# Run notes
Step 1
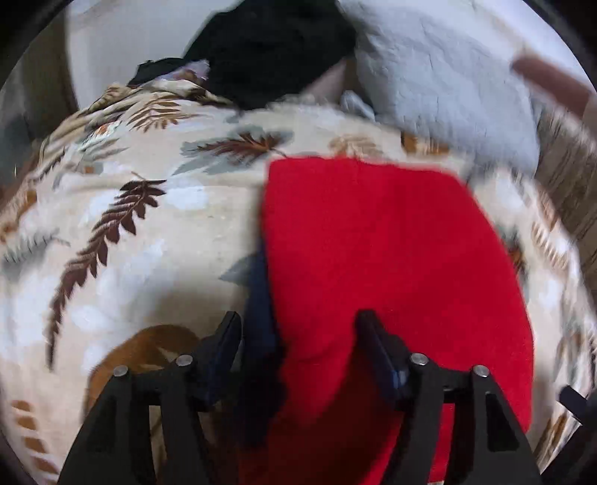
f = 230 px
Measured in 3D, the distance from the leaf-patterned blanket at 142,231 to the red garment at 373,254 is seven inches.
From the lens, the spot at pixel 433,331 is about four inches away.
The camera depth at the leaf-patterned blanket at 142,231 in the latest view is six inches.
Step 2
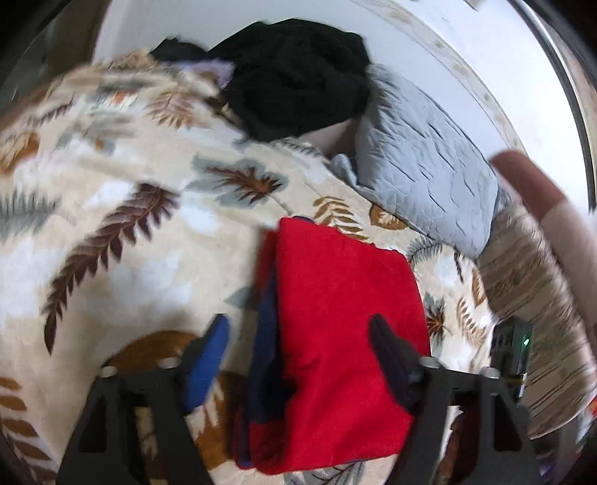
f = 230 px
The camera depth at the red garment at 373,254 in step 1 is five inches.
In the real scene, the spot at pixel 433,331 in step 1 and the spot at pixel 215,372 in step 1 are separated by four inches, point to point.
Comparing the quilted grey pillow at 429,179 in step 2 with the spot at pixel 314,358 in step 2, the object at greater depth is the quilted grey pillow at 429,179 in step 2.
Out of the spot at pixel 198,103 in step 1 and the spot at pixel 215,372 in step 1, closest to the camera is the spot at pixel 215,372 in step 1.
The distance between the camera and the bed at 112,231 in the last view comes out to seven inches.
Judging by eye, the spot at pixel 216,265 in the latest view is eight inches from the camera.
